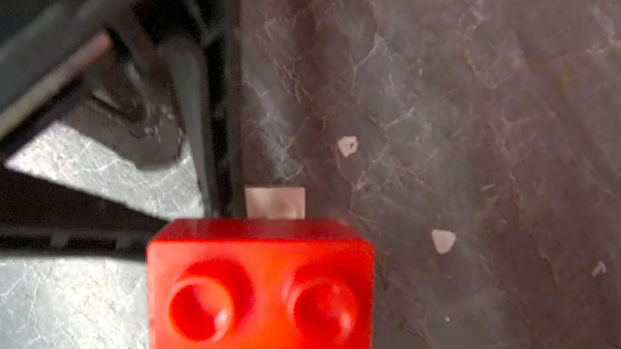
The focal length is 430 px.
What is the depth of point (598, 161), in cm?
15.9
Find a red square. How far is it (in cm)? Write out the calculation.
Location: (261, 288)
Edge pixels: (152, 344), (370, 344)
Span in pixels = 370 - 152 = 218 px
True span ≈ 3.1 cm
Depth = focal length · true span / span in pixels = 430 · 3.1 / 218 = 6.1 cm
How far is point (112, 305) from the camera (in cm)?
15.9
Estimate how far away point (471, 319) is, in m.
0.161
